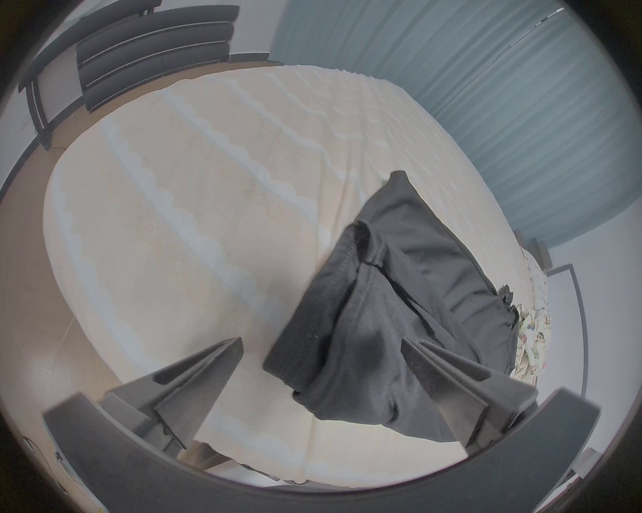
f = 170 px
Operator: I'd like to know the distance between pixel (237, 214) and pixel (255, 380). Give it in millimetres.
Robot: 112 mm.
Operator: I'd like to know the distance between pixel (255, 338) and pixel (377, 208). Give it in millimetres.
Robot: 154 mm.
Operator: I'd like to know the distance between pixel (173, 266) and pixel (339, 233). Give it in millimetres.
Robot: 128 mm.
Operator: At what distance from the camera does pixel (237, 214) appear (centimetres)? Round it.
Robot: 12 cm.
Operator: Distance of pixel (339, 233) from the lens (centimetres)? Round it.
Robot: 15 cm.
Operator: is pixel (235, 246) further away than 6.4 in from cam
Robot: No.
